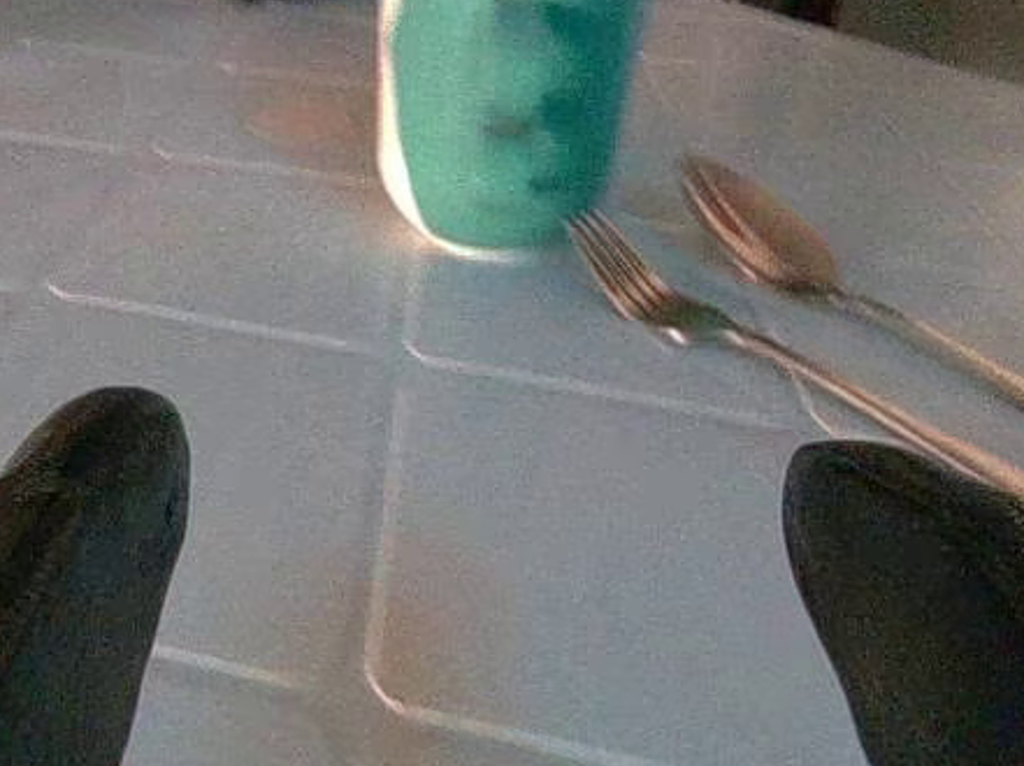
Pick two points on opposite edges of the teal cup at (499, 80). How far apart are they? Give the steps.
True size ~ 7.4 cm
Edges: (380, 75), (628, 86)
Size in pixels = sqrt((628 - 380)**2 + (86 - 75)**2) = 248 px
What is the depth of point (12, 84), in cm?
41.9
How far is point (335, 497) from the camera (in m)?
0.21
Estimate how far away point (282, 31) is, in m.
0.50
